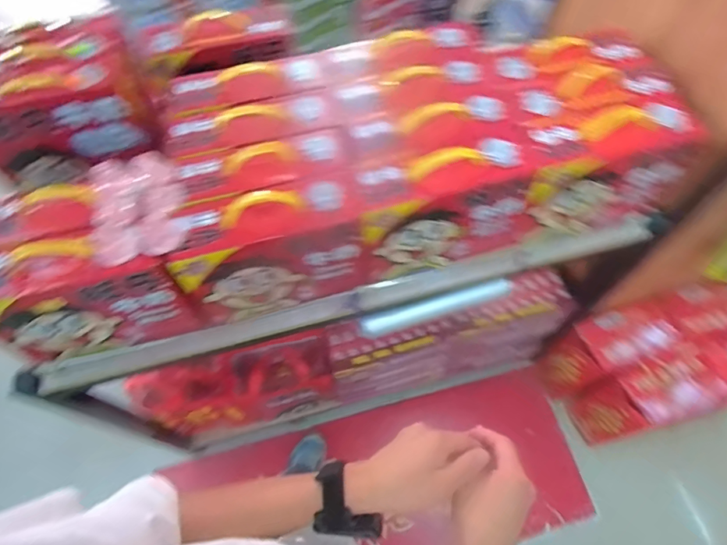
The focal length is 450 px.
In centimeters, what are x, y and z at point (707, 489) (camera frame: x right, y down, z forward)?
(119.0, 74.9, 156.7)

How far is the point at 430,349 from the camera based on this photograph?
1.142m

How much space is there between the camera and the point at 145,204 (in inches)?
25.05

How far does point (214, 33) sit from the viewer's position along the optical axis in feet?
2.647

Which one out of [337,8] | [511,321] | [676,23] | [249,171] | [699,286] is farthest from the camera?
[337,8]

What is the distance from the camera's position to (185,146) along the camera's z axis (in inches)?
26.88

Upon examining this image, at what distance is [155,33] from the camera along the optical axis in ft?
2.733

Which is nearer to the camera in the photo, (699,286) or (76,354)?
(76,354)

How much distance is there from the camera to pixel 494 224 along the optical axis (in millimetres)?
751

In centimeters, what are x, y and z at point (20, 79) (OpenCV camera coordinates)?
(-51.6, -29.0, 67.4)

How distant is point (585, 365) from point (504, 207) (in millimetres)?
724

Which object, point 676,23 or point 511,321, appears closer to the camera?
point 676,23

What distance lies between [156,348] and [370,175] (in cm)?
45.2

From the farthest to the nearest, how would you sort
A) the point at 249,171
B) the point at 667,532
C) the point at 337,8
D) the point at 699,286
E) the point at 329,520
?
the point at 337,8
the point at 667,532
the point at 699,286
the point at 249,171
the point at 329,520

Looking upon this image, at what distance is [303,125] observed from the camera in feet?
2.335

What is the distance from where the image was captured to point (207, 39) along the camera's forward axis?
81.3 cm

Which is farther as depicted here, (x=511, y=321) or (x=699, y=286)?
(x=699, y=286)

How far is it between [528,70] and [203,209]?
0.571 meters

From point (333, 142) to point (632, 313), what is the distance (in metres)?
0.982

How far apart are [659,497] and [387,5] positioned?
2348 millimetres

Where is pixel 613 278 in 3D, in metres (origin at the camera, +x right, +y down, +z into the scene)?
(0.558, 0.014, 1.009)

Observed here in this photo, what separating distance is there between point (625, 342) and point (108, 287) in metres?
1.200

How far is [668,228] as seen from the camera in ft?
2.805
